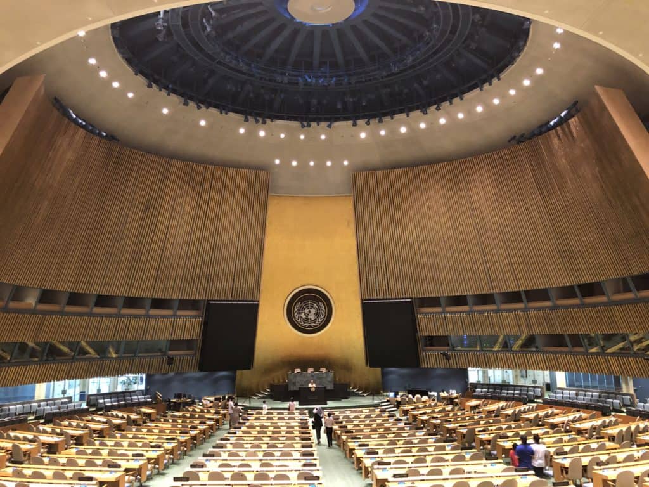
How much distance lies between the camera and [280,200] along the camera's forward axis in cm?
2423

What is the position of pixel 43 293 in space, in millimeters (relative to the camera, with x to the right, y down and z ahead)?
(-9908, 1754, 16703)

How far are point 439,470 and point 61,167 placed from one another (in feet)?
45.9

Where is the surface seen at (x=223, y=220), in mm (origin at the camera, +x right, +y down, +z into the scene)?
(-4333, -964, 20312)

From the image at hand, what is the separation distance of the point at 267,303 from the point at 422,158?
10337 millimetres

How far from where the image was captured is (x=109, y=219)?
17219mm

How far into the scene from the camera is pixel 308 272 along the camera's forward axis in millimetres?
24297

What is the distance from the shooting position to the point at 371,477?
30.0 feet

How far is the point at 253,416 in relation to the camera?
53.6 ft

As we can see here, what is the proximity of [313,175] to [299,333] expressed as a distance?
7986 mm

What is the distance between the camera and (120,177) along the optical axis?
17375 mm

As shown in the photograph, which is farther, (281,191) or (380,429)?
(281,191)

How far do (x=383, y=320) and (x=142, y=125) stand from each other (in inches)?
505

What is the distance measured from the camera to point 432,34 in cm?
1545

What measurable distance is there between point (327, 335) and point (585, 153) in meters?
14.3

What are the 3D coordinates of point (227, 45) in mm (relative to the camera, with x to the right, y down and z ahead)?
(-3365, -6874, 16500)

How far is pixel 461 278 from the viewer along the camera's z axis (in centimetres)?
1981

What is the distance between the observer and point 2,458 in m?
8.70

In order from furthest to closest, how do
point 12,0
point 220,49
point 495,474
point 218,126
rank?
point 218,126 → point 220,49 → point 495,474 → point 12,0

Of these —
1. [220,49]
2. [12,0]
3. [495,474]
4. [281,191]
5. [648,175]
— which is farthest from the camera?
[281,191]

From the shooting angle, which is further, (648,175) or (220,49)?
(220,49)

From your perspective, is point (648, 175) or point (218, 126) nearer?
point (648, 175)

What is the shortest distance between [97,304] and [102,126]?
6817 millimetres
